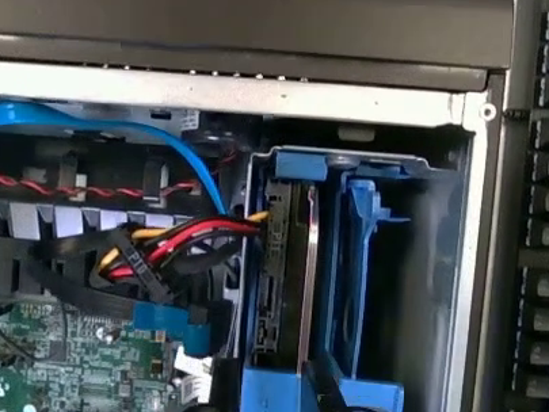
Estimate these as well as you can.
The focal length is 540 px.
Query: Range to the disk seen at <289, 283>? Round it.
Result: 0.18m.
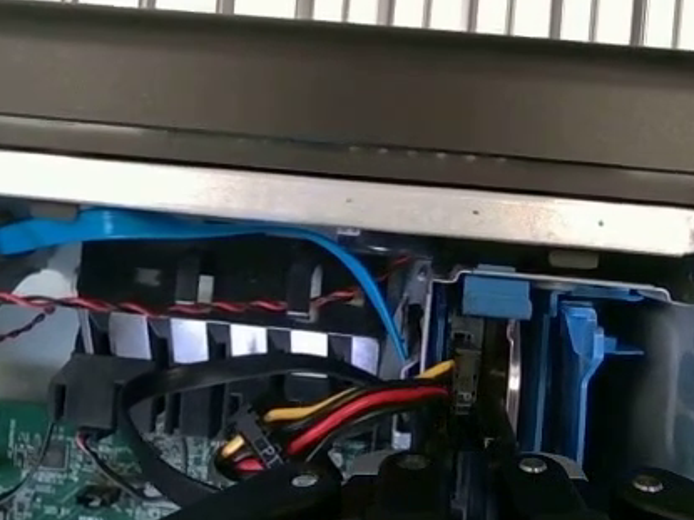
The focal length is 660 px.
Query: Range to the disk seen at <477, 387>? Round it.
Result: 0.16m.
